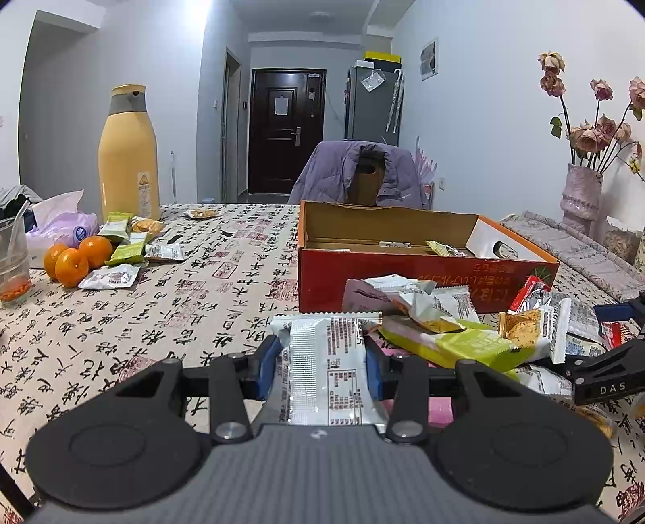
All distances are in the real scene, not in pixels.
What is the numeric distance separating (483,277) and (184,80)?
2896mm

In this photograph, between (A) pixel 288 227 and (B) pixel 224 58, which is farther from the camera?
(B) pixel 224 58

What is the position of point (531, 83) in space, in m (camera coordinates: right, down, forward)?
(0.904, -0.796, 0.866)

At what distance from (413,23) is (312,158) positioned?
2.27m

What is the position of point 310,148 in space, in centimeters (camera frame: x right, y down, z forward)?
(-15.1, -190.7, 450.5)

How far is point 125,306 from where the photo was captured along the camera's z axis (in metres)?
0.28

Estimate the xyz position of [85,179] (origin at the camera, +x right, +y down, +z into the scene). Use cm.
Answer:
(-250.6, -95.8, 238.8)

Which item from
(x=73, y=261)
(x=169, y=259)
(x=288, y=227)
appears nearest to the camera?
(x=73, y=261)

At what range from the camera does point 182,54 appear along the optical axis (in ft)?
6.67

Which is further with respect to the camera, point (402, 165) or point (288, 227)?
point (402, 165)

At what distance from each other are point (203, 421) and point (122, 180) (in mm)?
526

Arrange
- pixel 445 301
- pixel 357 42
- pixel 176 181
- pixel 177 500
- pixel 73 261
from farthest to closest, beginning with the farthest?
pixel 357 42
pixel 176 181
pixel 73 261
pixel 445 301
pixel 177 500

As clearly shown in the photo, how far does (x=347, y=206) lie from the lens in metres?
0.48

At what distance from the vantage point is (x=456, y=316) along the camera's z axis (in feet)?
0.87

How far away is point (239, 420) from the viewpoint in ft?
0.21

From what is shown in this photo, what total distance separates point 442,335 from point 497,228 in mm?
326

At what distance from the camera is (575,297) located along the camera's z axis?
0.36 m

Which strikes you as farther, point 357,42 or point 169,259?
point 357,42

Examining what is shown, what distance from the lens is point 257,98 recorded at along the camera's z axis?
13.512 feet

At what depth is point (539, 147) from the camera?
35.96 inches

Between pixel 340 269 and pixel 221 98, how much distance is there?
3474 millimetres

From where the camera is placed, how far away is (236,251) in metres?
0.45

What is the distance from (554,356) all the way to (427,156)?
7.593ft
